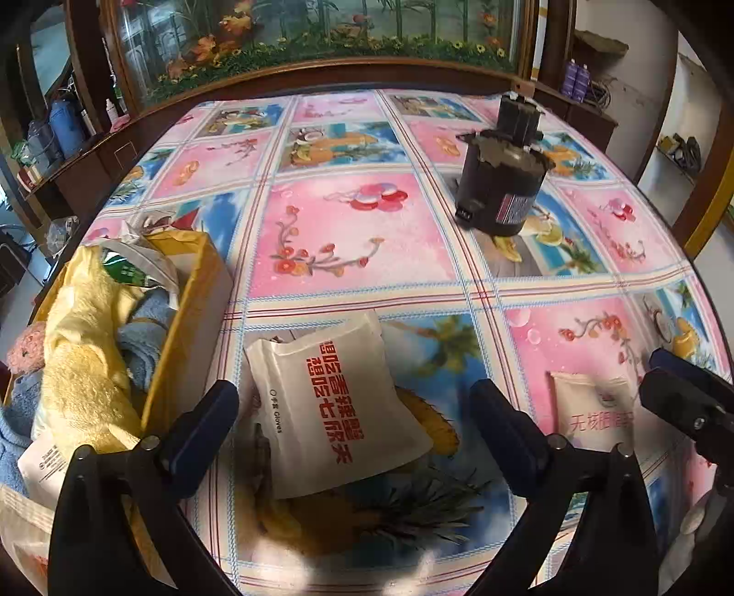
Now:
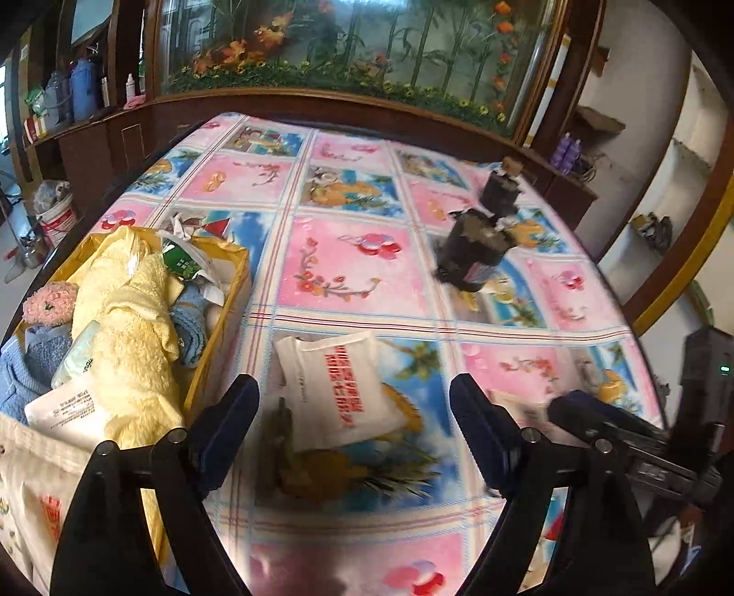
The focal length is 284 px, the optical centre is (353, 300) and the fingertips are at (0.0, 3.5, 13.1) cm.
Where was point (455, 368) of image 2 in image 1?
[499, 348]
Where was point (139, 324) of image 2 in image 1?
[82, 355]
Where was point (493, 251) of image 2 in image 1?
[526, 177]
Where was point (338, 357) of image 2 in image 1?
[324, 361]
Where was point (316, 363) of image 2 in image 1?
[296, 373]
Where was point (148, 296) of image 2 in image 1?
[84, 322]
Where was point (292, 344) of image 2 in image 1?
[262, 350]
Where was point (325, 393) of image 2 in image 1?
[308, 416]
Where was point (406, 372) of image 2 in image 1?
[430, 366]
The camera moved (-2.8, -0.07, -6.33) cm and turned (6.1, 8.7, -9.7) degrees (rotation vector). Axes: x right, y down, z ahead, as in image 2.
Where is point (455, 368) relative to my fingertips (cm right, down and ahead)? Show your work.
Match in image 1: (499, 348)
Lens distortion: significant, but it mostly cancels in the depth
Corrected for the turn = (499, 348) rotated by (-6.1, -8.7, 9.7) degrees = (439, 396)
Parallax in y = 396 - 368 = 28 px
Pixels from centre = 396 - 300 = 96 px
Depth = (focal length * move down - pixels from centre * move ahead) / parallax = (284 * (-0.07) - 96 * (-6.33)) / 28 = (-19.88 - (-607.68)) / 28 = 587.8 / 28 = 21.0 cm
Right of the camera ≈ 8.1 cm
Down from the camera ≈ 5.3 cm
From the fingertips = (right, down, depth) - fingertips = (8.1, 5.3, 21.0) - (0.0, 3.5, 13.1) = (8.1, 1.8, 7.9) cm
Would closing now pinch that exact spot? no
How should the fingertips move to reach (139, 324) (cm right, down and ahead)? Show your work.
Match in image 1: (82, 355)
Lens distortion: too large to triangulate
Estimated depth ≈ 11.3 cm
Right of the camera ≈ -10.8 cm
Down from the camera ≈ 1.2 cm
From the fingertips = (right, down, depth) - fingertips = (-10.8, 1.2, 11.3) - (0.0, 3.5, 13.1) = (-10.8, -2.3, -1.8) cm
Would closing now pinch that exact spot? no
